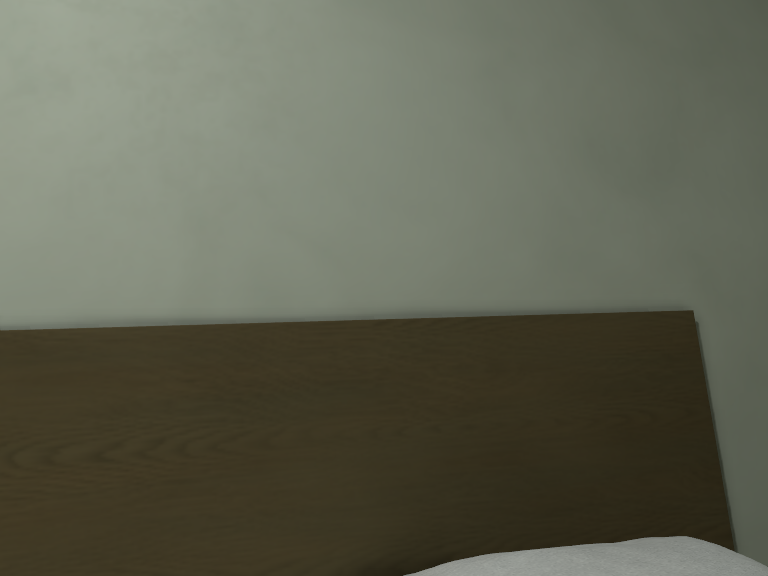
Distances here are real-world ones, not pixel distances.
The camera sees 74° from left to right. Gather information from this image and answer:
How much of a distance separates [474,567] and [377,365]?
0.334 m

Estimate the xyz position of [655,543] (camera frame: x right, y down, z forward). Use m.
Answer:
(0.388, 0.365, 0.731)

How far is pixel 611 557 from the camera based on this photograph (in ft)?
2.189

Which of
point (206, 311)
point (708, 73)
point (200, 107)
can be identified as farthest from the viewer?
point (708, 73)

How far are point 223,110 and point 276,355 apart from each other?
1.509 feet

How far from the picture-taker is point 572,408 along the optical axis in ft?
2.986

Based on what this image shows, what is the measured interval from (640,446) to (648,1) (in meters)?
0.968

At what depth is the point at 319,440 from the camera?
0.829 meters

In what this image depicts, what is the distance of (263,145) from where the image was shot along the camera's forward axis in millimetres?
934

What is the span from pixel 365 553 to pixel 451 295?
0.451 m

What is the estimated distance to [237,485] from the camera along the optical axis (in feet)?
2.610

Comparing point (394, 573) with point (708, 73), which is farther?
point (708, 73)

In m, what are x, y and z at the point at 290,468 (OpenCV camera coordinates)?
(-0.149, 0.287, 0.813)

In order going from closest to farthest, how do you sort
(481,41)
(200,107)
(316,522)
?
(316,522)
(200,107)
(481,41)

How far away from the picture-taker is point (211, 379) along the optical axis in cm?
82.1

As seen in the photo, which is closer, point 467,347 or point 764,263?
point 467,347

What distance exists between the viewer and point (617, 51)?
1.109 meters

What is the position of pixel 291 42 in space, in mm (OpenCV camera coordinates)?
(-178, -473, 985)

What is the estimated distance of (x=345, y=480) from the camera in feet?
2.700

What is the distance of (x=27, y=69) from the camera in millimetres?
891

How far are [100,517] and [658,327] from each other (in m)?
1.000

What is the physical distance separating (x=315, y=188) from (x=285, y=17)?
0.356 m

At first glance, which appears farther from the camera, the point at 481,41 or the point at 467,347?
the point at 481,41
